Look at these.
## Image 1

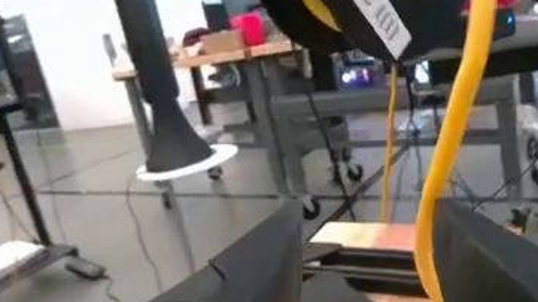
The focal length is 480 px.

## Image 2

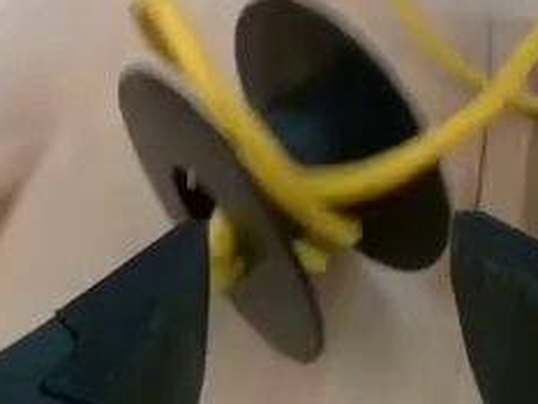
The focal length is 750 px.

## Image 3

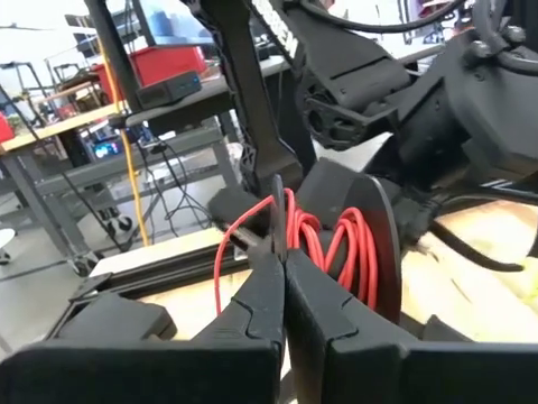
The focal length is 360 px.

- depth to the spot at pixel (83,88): 6.6 feet.
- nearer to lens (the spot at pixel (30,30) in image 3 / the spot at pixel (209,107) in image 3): The spot at pixel (209,107) in image 3.
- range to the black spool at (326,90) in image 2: 0.5 feet.
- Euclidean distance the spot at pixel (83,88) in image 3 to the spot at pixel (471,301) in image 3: 7.2 feet.
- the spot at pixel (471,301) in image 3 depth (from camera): 1.3 feet.
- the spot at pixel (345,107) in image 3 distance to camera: 0.8 feet.
